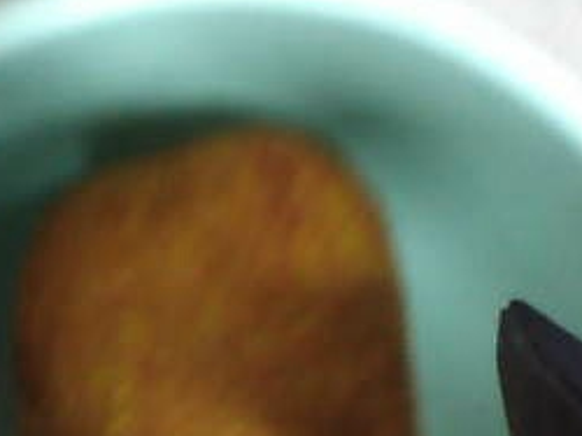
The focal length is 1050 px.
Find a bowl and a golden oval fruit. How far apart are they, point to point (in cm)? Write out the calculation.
Bowl: pixel (580, 199), depth ~ 12.7 cm
Golden oval fruit: pixel (219, 388), depth ~ 11.9 cm
Gap across the image ~ 4.8 cm
Depth gap = 12.7 - 11.9 = 0.8 cm
Total distance = sqrt(gap across the image**2 + depth gap**2) = sqrt(4.8**2 + 0.8**2) = 4.9 cm
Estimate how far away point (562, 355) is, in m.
0.11
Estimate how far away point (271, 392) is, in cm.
12.1
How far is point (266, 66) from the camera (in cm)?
13.0
